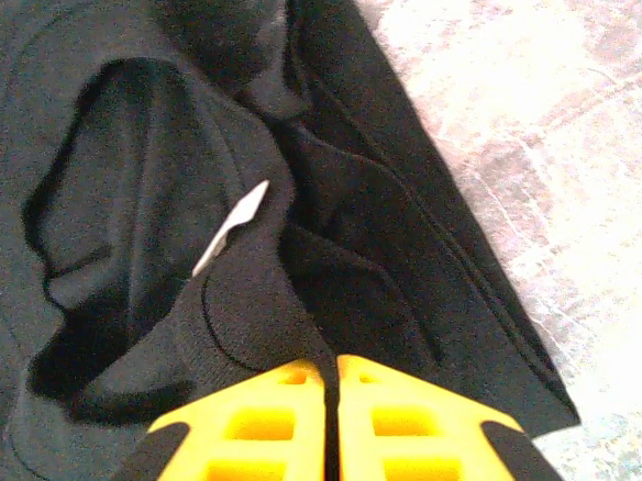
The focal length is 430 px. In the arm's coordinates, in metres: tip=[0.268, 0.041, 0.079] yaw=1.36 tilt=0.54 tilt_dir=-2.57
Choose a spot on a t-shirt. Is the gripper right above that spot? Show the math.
T-shirt: pixel (156, 85)
Going straight down, the gripper lands at: (396, 308)
Offset right in the picture ≈ -0.088 m
Offset up in the picture ≈ 0.078 m
Picture right, in the arm's axes = (cos(yaw), sin(yaw)) = (cos(1.36), sin(1.36)) = (0.209, 0.978)
Picture up, in the arm's axes = (-sin(yaw), cos(yaw)) = (-0.978, 0.209)
Move = offset right × picture right + offset up × picture up = -0.088 × (0.209, 0.978) + 0.078 × (-0.978, 0.209) = (-0.095, -0.070) m
Goal = tip + move = (0.268, 0.041) + (-0.095, -0.070) = (0.173, -0.029) m
Distance to move = √((-0.095)² + (-0.070)²) = 0.118 m
Lined up (within 0.02 m)? 0.118 ≥ 0.02, so no
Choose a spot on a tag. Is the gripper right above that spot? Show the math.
Tag: pixel (246, 207)
Going straight down, the gripper lands at: (396, 308)
Offset right in the picture ≈ -0.039 m
Offset up in the picture ≈ 0.035 m
Picture right, in the arm's axes = (cos(yaw), sin(yaw)) = (cos(1.36), sin(1.36)) = (0.209, 0.978)
Picture up, in the arm's axes = (-sin(yaw), cos(yaw)) = (-0.978, 0.209)
Move = offset right × picture right + offset up × picture up = -0.039 × (0.209, 0.978) + 0.035 × (-0.978, 0.209) = (-0.042, -0.031) m
Goal = tip + move = (0.268, 0.041) + (-0.042, -0.031) = (0.226, 0.010) m
Distance to move = √((-0.042)² + (-0.031)²) = 0.052 m
Lined up (within 0.02 m)? 0.052 ≥ 0.02, so no
